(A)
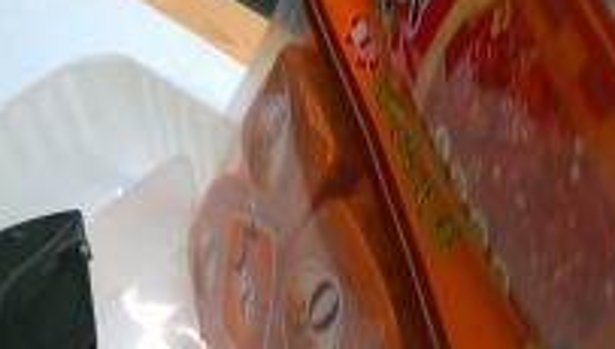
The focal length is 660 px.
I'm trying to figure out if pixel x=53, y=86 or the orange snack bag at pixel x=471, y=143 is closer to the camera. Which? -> the orange snack bag at pixel x=471, y=143
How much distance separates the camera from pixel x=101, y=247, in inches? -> around 12.4 in
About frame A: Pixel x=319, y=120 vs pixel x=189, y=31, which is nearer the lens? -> pixel x=319, y=120
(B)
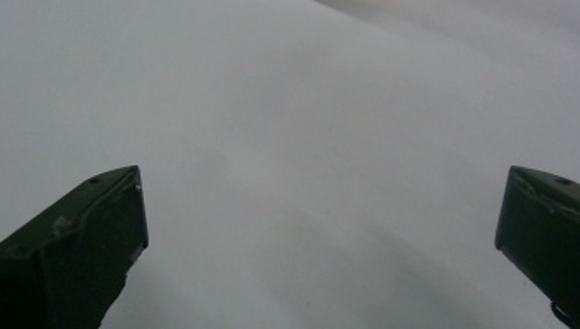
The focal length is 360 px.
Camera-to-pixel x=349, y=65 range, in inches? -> around 7.0 in
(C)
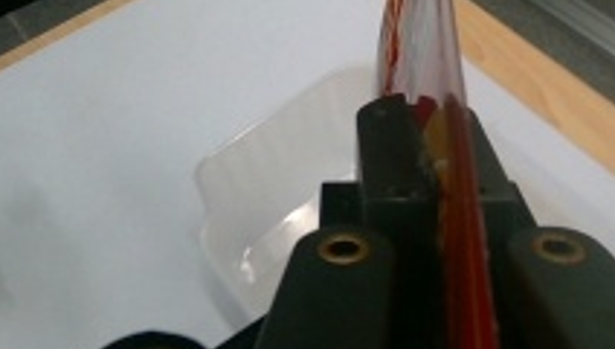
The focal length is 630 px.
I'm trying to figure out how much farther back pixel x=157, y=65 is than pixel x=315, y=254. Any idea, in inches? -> around 17.7 in
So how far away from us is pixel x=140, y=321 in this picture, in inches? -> around 16.1 in
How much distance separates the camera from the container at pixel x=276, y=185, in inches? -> around 15.9 in
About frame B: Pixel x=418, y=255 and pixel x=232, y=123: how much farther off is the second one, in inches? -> around 1.3 in
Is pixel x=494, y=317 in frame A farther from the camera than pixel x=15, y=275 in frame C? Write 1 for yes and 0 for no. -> 0
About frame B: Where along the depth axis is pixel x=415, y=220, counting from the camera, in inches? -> around 5.4 in
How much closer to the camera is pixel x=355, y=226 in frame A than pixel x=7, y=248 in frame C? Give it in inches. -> 10.5 in
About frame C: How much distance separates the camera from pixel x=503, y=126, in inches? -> around 17.8 in
